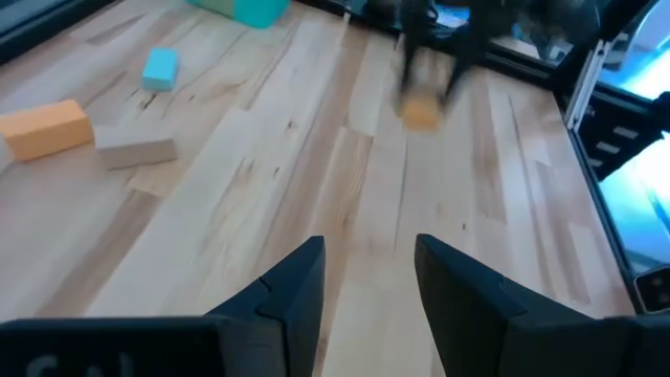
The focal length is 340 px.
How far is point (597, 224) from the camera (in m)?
0.438
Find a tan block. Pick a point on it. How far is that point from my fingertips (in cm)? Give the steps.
Where the fingertips would meet: pixel (369, 251), depth ~ 11.0 cm
Tan block: pixel (129, 147), depth ~ 30.5 cm
Forward = object depth - fingertip depth = 30.5 - 11.0 = 19.5 cm
Right of the fingertips ~ -19.9 cm
Down from the fingertips ~ -6.0 cm
Total distance = sqrt(forward**2 + right**2 + down**2) = sqrt(19.5**2 + (-19.9)**2 + (-6.0)**2) = 28.5 cm
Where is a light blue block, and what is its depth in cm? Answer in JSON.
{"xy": [159, 74], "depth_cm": 38.6}
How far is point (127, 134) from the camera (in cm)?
31.0
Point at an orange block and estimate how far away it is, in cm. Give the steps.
Location: (43, 130)
Edge pixels: (40, 107), (52, 152)
Span in pixels = sqrt((52 - 40)**2 + (152 - 107)**2) = 47 px
Real span ~ 4.1 cm
Distance = focal length * real span / span in pixels = 340 * 4.1 / 47 = 29.7 cm
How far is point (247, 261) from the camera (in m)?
0.293
